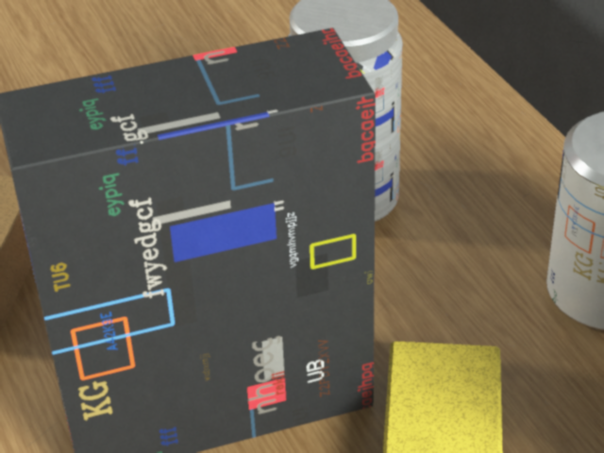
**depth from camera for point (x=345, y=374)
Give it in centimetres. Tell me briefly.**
About 69.3 cm from the camera.

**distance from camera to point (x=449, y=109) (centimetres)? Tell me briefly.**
92.7 cm or so.

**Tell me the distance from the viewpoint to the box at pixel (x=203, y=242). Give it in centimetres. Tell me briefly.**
Approximately 60.5 cm.

